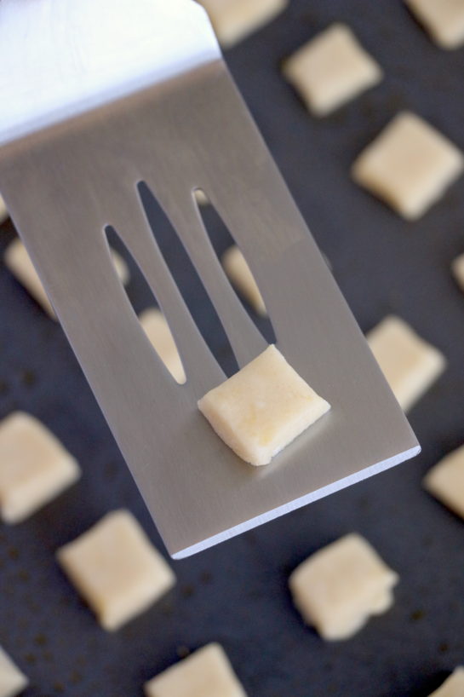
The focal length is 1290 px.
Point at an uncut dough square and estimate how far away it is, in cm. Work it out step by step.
Position in the image: (261, 408)
Endpoints: (214, 429), (309, 388)
Apparent span = √((309 − 214)² + (429 − 388)²) = 103 px
Actual span ≈ 2.7 cm
Depth = focal length × actual span / apparent span = 1290 × 2.7 / 103 = 33.8 cm
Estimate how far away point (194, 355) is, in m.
0.34
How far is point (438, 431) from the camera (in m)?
0.50
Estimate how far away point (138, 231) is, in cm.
35.2
